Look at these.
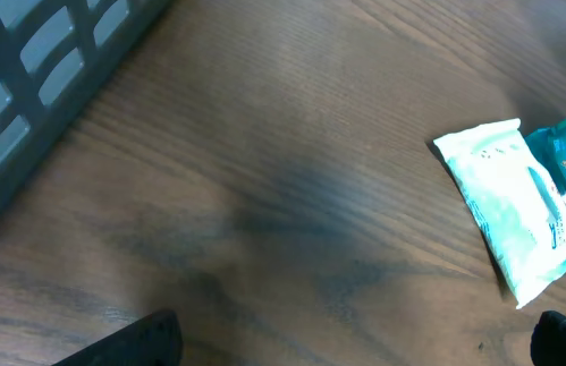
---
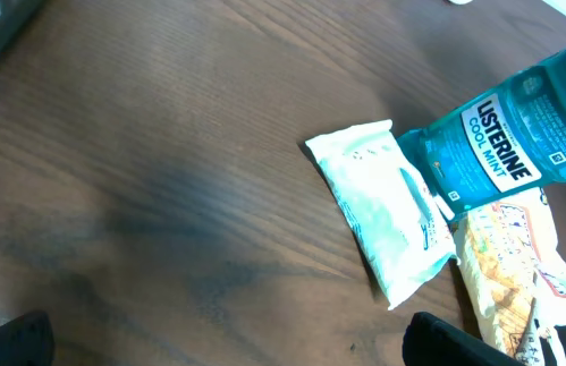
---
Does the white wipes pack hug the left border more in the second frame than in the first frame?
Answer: Yes
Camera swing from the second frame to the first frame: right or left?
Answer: Left
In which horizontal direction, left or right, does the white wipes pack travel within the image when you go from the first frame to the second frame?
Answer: Left
